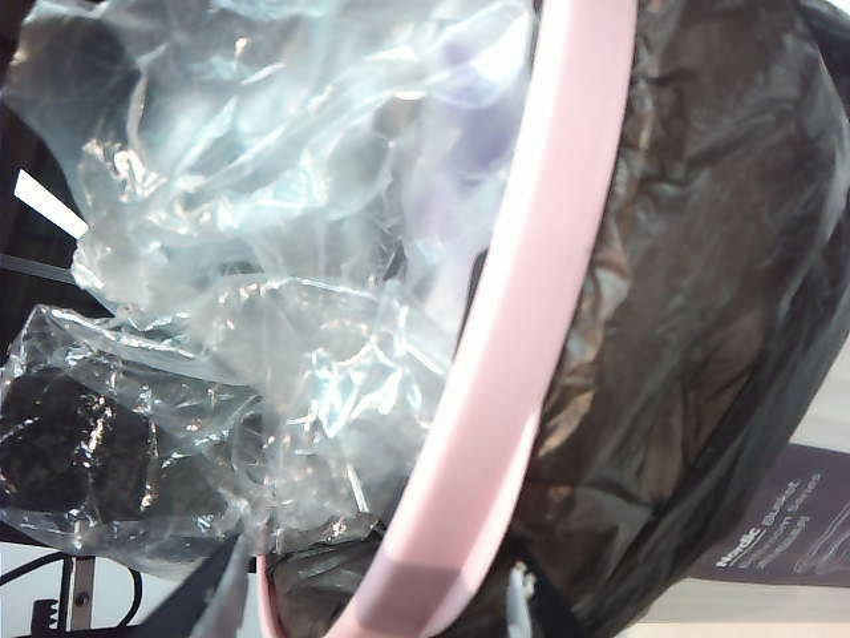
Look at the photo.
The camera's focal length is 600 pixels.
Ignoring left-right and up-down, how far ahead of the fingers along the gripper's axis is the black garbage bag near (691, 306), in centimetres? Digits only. 2
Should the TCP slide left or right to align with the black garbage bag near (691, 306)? right
